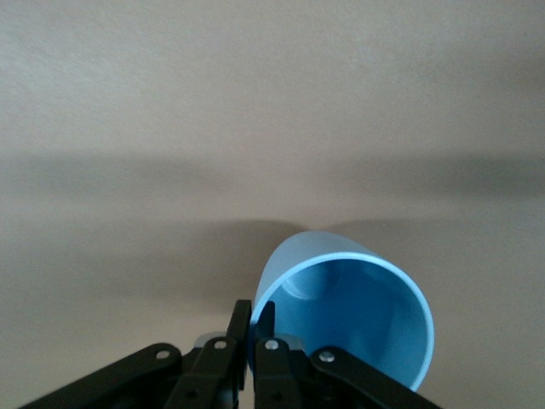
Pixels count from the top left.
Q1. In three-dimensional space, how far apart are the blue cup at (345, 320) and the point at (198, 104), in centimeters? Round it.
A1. 17cm

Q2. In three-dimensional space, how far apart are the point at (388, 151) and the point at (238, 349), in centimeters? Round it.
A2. 17cm

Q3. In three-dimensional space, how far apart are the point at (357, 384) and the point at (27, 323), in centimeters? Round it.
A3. 29cm

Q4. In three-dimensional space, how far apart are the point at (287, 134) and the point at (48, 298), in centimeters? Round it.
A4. 23cm

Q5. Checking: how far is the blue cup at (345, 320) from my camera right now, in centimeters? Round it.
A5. 21cm

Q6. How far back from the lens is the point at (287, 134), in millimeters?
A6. 232mm

